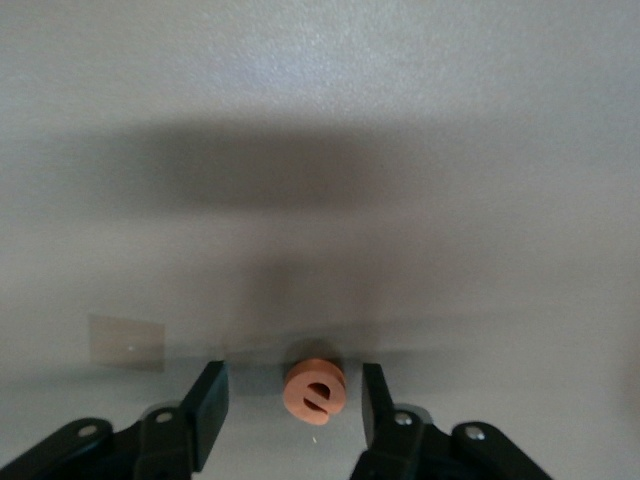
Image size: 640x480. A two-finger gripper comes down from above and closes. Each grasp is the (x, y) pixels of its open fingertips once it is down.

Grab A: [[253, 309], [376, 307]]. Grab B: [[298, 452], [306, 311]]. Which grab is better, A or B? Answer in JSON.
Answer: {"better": "B", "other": "misses"}

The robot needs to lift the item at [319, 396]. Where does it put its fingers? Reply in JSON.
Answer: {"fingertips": [[257, 387], [371, 387]]}

